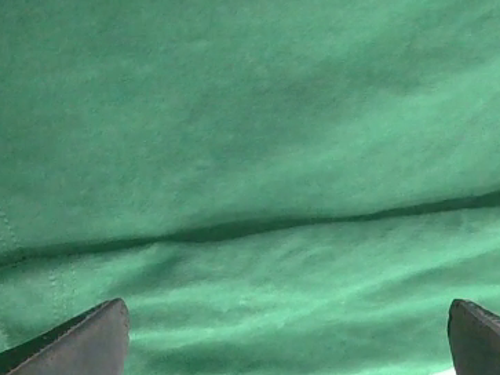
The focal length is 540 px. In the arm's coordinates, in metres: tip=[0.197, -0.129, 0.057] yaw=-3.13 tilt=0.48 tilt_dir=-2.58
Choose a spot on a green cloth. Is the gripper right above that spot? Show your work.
Green cloth: pixel (287, 130)
Spot straight below the gripper: (233, 225)
Offset right in the picture ≈ 0.019 m
Offset up in the picture ≈ 0.032 m
Picture right, in the arm's axes = (cos(yaw), sin(yaw)) = (cos(-3.13), sin(-3.13)) = (-1.000, -0.012)
Picture up, in the arm's axes = (-sin(yaw), cos(yaw)) = (0.012, -1.000)
Move = offset right × picture right + offset up × picture up = 0.019 × (-1.000, -0.012) + 0.032 × (0.012, -1.000) = (-0.019, -0.032) m
New position = tip + move = (0.197, -0.129) + (-0.019, -0.032) = (0.178, -0.161) m
Distance to move = √((-0.019)² + (-0.032)²) = 0.037 m
Lined up (within 0.02 m)? 0.037 ≥ 0.02, so no
